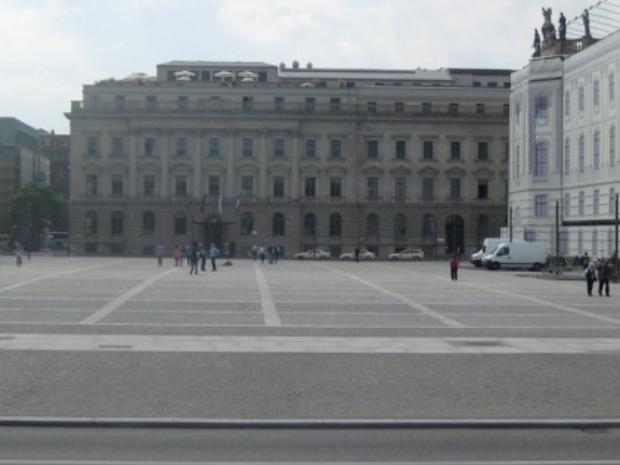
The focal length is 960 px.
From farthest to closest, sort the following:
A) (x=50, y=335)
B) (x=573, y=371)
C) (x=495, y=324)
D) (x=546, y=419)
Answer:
(x=495, y=324)
(x=50, y=335)
(x=573, y=371)
(x=546, y=419)

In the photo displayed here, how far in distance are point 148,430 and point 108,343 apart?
942 centimetres

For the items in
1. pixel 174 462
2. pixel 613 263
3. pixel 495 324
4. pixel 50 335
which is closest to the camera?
pixel 174 462

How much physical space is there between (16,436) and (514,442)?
8.24 meters

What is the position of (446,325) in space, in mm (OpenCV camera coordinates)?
(4592, 3129, 32235)

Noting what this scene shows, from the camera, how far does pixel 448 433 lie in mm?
16932

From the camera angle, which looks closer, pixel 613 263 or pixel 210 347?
pixel 210 347

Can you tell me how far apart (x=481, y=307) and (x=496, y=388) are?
65.4 feet

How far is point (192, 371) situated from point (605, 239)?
2446 inches

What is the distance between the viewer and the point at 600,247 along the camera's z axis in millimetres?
78684

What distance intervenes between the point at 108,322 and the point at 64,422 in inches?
586

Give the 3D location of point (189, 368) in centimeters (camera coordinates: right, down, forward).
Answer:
(-273, 309, 2195)

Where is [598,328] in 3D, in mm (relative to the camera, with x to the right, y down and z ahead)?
(9507, 3164, 31488)

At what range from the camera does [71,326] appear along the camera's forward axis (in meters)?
30.0

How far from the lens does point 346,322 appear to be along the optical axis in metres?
33.2

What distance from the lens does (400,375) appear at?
70.5ft

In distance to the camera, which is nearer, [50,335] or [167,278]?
[50,335]

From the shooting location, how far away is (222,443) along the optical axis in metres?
15.8

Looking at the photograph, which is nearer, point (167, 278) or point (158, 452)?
point (158, 452)

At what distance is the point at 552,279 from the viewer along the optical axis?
64.3 m

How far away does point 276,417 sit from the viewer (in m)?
17.8

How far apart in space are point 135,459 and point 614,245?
6564 cm

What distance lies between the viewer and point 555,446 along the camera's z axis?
15570mm
